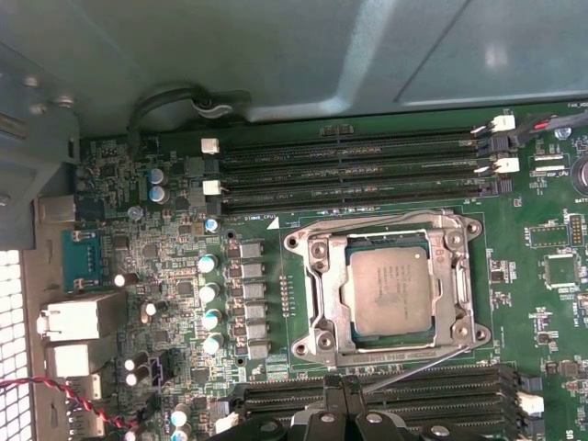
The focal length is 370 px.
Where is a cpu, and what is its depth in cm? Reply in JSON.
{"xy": [390, 292], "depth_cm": 18.0}
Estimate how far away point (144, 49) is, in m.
0.118
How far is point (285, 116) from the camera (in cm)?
18.8
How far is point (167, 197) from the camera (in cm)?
18.8
